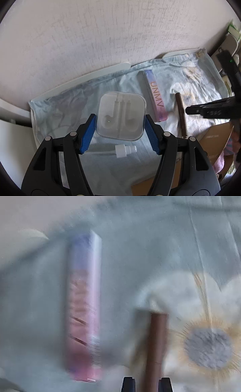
Is the spot at (237, 328) nearer to the camera than the spot at (81, 228), or the other way round?
Answer:
The spot at (237, 328)
What's the distance to the spot at (26, 199) from the camera position in mm? No need to be exact. Don't use digits.
Answer:
One hundred forty-eight millimetres
how much further is the spot at (50, 300) than the spot at (129, 274) from the cam
(Unit: mm) No need to be exact. Don't use digits.
Answer:
Thirty-two millimetres
